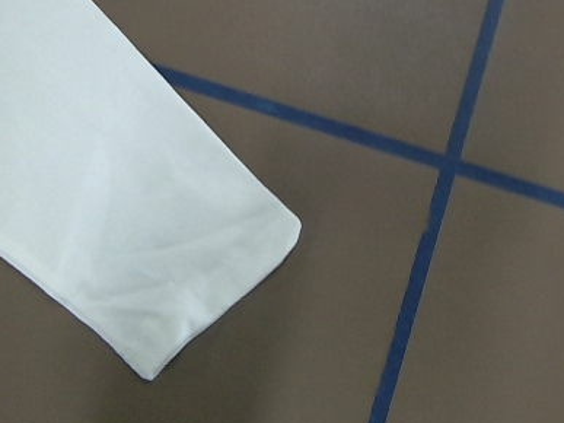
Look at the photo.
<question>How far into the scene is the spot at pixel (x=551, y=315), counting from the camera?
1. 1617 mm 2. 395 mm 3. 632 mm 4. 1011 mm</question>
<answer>2</answer>
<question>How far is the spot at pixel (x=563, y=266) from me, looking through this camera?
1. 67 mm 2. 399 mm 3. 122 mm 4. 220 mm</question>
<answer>2</answer>
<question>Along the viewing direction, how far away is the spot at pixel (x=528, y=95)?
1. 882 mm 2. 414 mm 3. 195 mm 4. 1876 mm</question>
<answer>2</answer>
